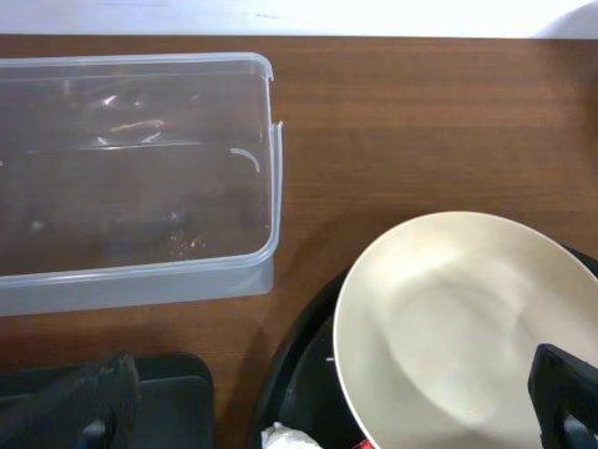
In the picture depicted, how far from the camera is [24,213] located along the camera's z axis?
386 mm

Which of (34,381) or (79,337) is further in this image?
(79,337)

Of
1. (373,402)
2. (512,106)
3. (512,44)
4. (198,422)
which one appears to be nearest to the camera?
(373,402)

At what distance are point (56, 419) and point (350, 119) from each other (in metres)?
0.401

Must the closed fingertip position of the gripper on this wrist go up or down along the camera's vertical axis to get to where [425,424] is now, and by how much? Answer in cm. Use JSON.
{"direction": "down", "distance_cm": 10.6}

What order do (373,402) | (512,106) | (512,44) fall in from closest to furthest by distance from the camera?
(373,402), (512,106), (512,44)

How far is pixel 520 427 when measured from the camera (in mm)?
273

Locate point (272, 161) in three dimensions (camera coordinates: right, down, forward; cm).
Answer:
(-1.8, -4.4, 28.5)

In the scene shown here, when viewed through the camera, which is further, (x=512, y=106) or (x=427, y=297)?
(x=512, y=106)

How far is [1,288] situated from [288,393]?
0.193m

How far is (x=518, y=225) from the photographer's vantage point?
0.988 ft

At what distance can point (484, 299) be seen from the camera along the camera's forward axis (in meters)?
0.321

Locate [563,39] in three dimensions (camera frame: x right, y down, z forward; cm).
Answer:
(34.2, -24.0, 49.0)

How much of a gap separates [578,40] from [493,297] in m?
0.397

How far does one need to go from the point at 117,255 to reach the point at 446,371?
0.944 feet

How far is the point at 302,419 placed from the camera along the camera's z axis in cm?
29.2

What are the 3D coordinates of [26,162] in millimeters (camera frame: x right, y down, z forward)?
(-261, -59, 413)

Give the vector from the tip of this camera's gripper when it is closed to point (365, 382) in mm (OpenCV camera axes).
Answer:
(38, 75, 181)

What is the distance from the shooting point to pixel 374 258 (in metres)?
0.303

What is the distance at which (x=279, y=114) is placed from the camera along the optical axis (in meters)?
0.439

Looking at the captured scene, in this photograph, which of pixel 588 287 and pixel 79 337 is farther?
pixel 79 337

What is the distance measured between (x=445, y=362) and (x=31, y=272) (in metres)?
0.346

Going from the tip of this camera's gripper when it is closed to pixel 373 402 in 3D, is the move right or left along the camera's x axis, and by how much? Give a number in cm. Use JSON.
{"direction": "right", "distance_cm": 4.2}

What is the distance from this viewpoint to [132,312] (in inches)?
13.34

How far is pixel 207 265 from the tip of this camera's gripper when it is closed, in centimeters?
17.0

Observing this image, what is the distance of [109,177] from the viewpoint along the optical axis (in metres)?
0.402

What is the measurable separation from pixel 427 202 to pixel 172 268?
9.51 inches
